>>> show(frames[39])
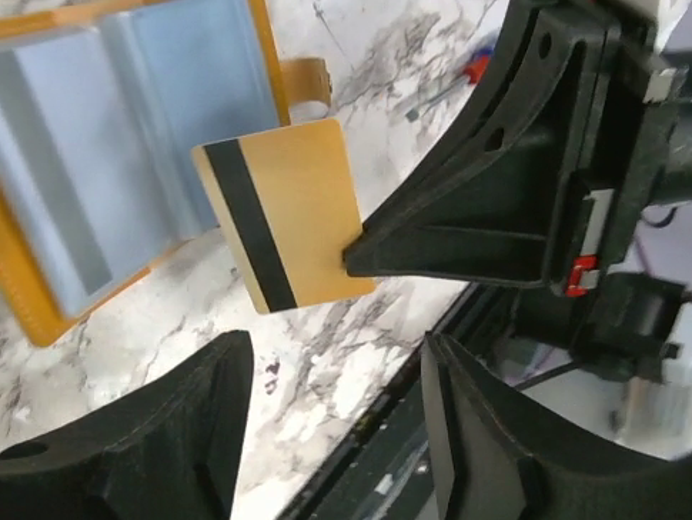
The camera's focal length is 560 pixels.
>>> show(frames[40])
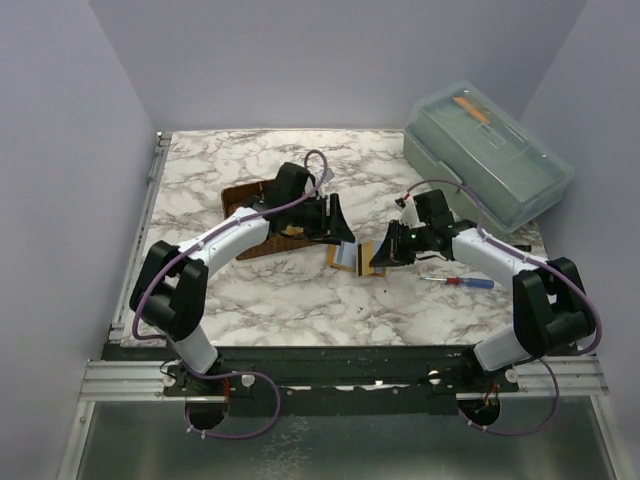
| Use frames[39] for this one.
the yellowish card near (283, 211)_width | 5.3 centimeters |
